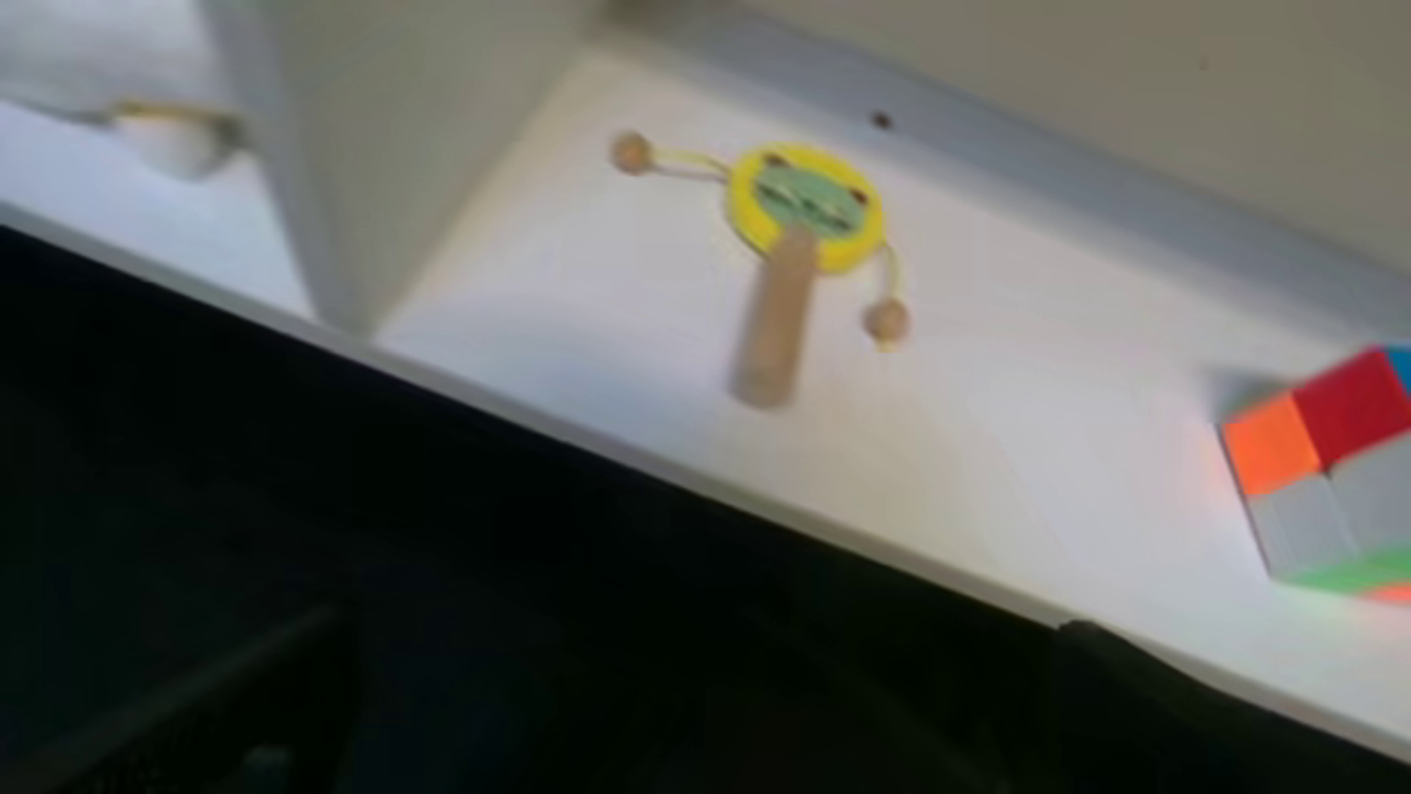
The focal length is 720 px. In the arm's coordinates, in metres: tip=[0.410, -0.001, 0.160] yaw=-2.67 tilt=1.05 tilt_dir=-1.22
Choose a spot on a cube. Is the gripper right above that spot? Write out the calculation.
Cube: at (1334, 477)
Going straight down, the gripper lands at: (601, 742)
Error right in the picture ≈ 0.176 m
Error up in the picture ≈ 0.061 m
Picture right, in the arm's axes = (cos(yaw), sin(yaw)) = (cos(-2.67), sin(-2.67)) = (-0.891, -0.454)
Picture up, in the arm's axes = (-sin(yaw), cos(yaw)) = (0.454, -0.891)
Move = error right × picture right + error up × picture up = 0.176 × (-0.891, -0.454) + 0.061 × (0.454, -0.891) = (-0.129, -0.134) m
New position = tip + move = (0.410, -0.001) + (-0.129, -0.134) = (0.281, -0.135) m
Length of the move = √((-0.129)² + (-0.134)²) = 0.186 m
Lined up (within 0.02 m)? 0.186 ≥ 0.02, so no
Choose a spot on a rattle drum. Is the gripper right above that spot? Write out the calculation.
Rattle drum: at (799, 243)
Going straight down, the gripper lands at: (601, 742)
Error right in the picture ≈ 0.036 m
Error up in the picture ≈ 0.126 m
Picture right, in the arm's axes = (cos(yaw), sin(yaw)) = (cos(-2.67), sin(-2.67)) = (-0.891, -0.454)
Picture up, in the arm's axes = (-sin(yaw), cos(yaw)) = (0.454, -0.891)
Move = error right × picture right + error up × picture up = 0.036 × (-0.891, -0.454) + 0.126 × (0.454, -0.891) = (0.025, -0.129) m
New position = tip + move = (0.410, -0.001) + (0.025, -0.129) = (0.435, -0.130) m
Length of the move = √(0.025² + (-0.129)²) = 0.131 m
Lined up (within 0.02 m)? 0.131 ≥ 0.02, so no
